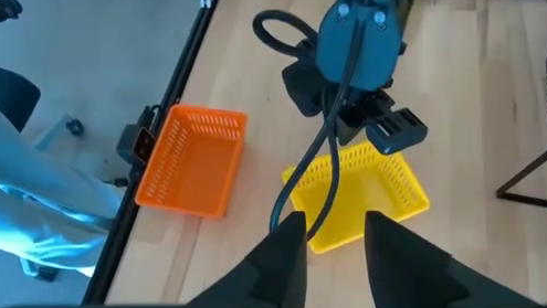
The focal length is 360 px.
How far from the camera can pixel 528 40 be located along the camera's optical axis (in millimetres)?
585

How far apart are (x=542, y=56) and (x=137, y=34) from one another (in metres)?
1.76

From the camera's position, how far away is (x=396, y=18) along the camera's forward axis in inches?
11.17

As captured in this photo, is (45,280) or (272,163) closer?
(272,163)

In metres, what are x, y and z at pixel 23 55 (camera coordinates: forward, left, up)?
(1.875, 1.254, 0.494)

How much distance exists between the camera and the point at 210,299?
2.22 inches

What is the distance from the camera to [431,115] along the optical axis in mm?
536

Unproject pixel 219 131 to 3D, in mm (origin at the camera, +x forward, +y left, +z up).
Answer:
(540, 80, 33)

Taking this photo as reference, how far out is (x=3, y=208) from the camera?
0.93m

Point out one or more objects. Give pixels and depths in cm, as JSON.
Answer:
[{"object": "yellow basket", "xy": [358, 193], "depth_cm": 48.8}]

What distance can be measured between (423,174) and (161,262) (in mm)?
378

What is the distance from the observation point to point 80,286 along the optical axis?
4.174ft

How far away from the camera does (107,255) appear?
18.93 inches

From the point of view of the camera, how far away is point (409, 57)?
593 millimetres

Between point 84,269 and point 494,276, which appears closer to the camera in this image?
point 494,276

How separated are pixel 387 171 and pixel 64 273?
128.4cm

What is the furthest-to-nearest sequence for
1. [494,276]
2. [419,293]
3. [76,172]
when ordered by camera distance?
[76,172] > [494,276] > [419,293]

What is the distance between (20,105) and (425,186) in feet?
3.69
